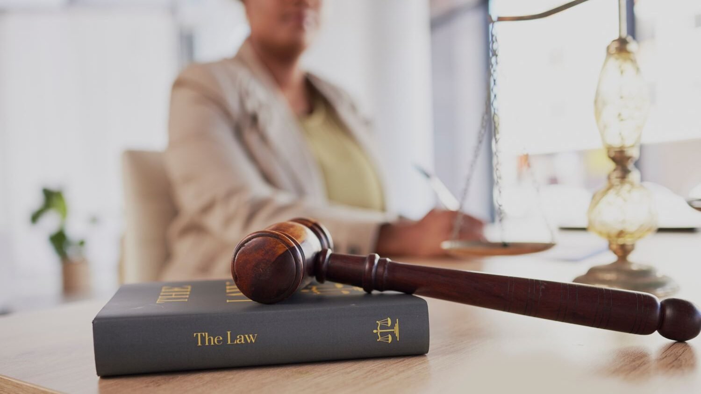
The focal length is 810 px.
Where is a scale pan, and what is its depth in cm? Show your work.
Pixel: (492, 248)
Opposite edges: (441, 247), (554, 245)
Size in pixels = √((554 - 441)² + (247 - 245)²) = 113 px
Actual size ≈ 11.8 cm
Distance from the camera = focal length · actual size / size in pixels = 810 · 11.8 / 113 = 84.6 cm
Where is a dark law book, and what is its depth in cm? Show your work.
Pixel: (249, 327)
Opposite edges: (92, 330), (426, 322)
Size in pixels = √((426 - 92)² + (330 - 322)²) = 334 px
Actual size ≈ 25.4 cm
Distance from the camera = focal length · actual size / size in pixels = 810 · 25.4 / 334 = 61.6 cm
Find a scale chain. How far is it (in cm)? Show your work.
Pixel: (476, 152)
Opposite edges: (455, 238), (493, 24)
Size in pixels = √((493 - 455)² + (238 - 24)²) = 217 px
Actual size ≈ 24.8 cm
Distance from the camera = focal length · actual size / size in pixels = 810 · 24.8 / 217 = 92.6 cm
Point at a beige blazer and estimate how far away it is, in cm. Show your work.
Pixel: (249, 165)
Opposite edges: (174, 85), (359, 253)
Size in pixels = √((359 - 174)² + (253 - 85)²) = 250 px
Actual size ≈ 39.6 cm
Distance from the camera = focal length · actual size / size in pixels = 810 · 39.6 / 250 = 128.3 cm
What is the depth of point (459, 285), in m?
0.645
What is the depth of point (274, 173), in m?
1.347
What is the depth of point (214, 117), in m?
1.283
